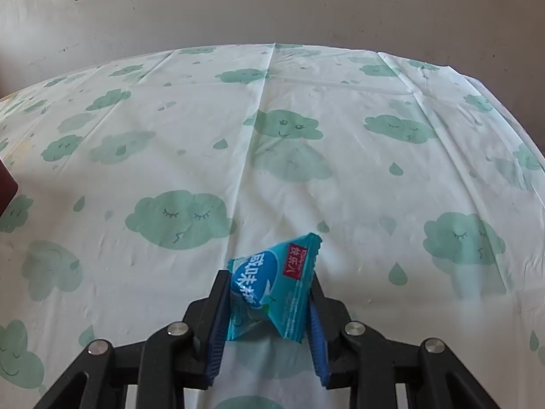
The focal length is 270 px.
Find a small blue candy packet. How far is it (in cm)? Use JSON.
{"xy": [270, 285], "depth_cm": 9.5}
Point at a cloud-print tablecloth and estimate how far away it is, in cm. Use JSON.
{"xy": [314, 149], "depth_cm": 19.6}
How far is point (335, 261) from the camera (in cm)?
13.6
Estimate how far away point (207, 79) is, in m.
0.291
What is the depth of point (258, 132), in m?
0.211
